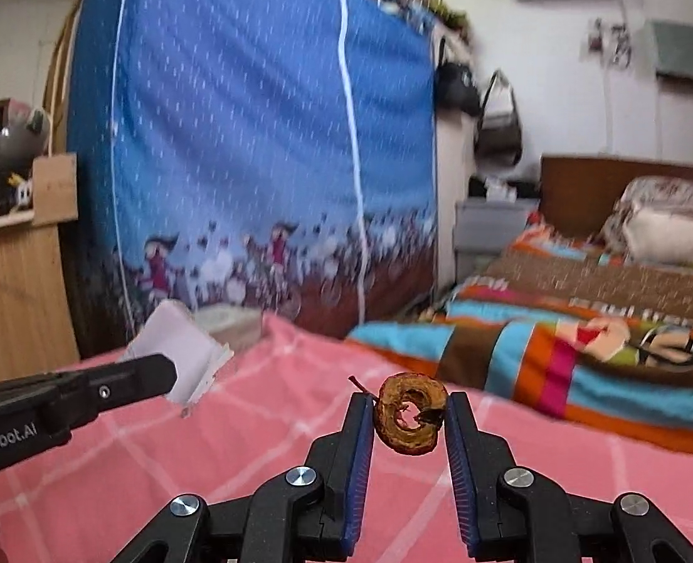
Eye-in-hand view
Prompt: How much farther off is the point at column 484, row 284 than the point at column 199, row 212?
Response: 0.183 m

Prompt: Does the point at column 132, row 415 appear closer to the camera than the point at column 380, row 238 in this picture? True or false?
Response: true

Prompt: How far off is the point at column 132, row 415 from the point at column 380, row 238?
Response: 1.197 m

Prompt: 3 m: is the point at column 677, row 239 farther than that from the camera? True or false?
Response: false

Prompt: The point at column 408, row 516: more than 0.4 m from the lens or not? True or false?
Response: false

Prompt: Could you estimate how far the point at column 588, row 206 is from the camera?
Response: 1.903 m

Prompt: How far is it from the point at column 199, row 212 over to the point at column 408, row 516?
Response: 0.814 m

